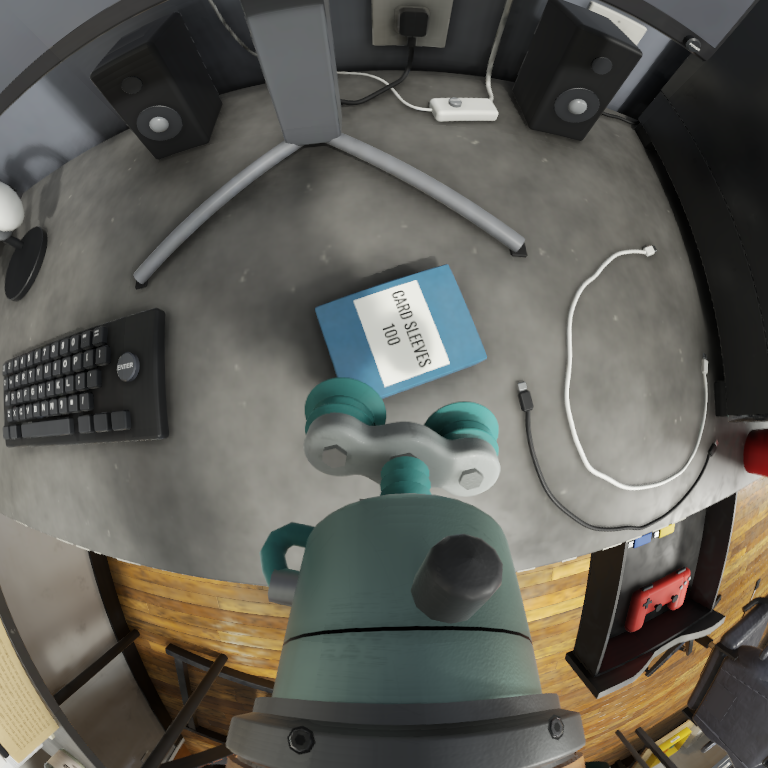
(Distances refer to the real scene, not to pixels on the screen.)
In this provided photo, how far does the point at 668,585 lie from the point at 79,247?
38.02 inches

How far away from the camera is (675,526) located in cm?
36.5

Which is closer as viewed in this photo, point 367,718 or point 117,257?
point 367,718

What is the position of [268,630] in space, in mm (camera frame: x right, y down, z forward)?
(-410, 874, 903)

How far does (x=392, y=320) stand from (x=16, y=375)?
1.396 feet

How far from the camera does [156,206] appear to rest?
25.3cm

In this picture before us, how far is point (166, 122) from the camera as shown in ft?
0.67

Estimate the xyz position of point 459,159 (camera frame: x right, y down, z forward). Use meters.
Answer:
(0.071, -0.212, 0.259)

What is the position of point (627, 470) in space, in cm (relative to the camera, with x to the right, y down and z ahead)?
(21.9, 7.8, 23.6)

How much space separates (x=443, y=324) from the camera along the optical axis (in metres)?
0.22

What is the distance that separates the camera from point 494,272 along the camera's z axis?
249 millimetres

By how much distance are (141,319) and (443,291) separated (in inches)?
9.70

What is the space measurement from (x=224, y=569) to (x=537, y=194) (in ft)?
1.43

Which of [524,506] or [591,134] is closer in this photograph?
[524,506]

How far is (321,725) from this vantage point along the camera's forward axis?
0.03 m

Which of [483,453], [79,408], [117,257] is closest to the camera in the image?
[483,453]

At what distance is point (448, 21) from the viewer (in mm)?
200

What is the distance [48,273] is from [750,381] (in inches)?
31.63

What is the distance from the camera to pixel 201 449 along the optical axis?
0.767 feet

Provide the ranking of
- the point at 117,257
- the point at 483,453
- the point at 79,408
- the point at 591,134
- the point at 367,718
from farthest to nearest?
1. the point at 591,134
2. the point at 117,257
3. the point at 79,408
4. the point at 483,453
5. the point at 367,718

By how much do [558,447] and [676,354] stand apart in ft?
0.59

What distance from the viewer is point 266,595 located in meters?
0.92

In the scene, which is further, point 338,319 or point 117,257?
point 117,257
